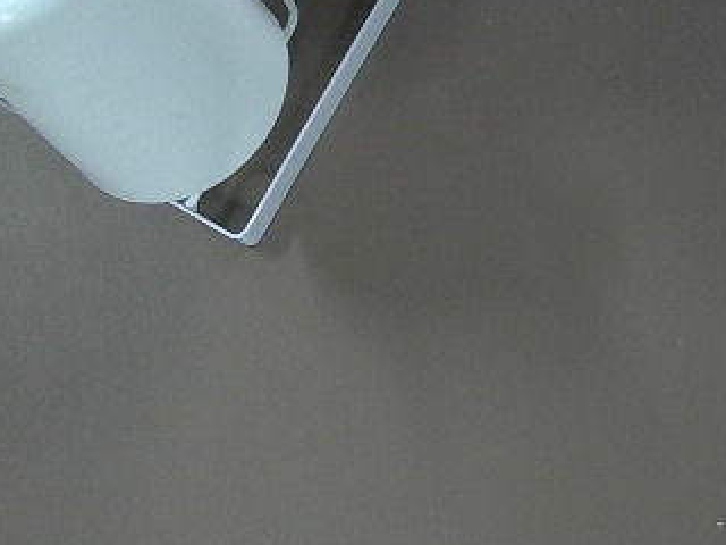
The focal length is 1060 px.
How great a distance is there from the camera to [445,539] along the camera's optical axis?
0.360 meters

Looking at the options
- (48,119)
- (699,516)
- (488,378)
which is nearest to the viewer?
(48,119)

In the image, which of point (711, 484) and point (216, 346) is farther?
point (216, 346)

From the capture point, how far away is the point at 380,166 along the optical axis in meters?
0.387

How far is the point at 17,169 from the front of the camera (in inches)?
16.60

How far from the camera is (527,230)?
1.217 ft

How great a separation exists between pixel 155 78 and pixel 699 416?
0.671 ft

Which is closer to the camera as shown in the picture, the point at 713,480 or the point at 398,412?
the point at 713,480

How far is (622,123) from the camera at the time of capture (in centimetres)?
36.9

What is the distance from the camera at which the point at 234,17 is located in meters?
0.290

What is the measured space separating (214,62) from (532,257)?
0.453 feet

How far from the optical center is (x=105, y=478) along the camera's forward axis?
1.292ft

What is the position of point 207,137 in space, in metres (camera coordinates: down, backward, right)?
(-0.036, -0.295, -0.042)

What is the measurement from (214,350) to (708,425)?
0.178 m

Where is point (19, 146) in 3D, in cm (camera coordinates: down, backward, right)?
(-4.8, -42.3, -13.1)

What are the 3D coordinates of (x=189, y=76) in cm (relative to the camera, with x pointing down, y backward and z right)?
(-5.0, -28.1, -4.4)

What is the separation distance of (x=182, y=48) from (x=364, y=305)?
13.3 cm

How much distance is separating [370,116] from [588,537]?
0.169 m

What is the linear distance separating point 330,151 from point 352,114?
0.051ft

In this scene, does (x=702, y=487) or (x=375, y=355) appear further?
(x=375, y=355)

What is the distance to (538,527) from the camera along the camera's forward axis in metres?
0.353

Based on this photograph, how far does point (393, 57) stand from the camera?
15.43 inches

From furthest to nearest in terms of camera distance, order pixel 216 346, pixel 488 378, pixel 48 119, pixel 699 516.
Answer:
pixel 216 346
pixel 488 378
pixel 699 516
pixel 48 119
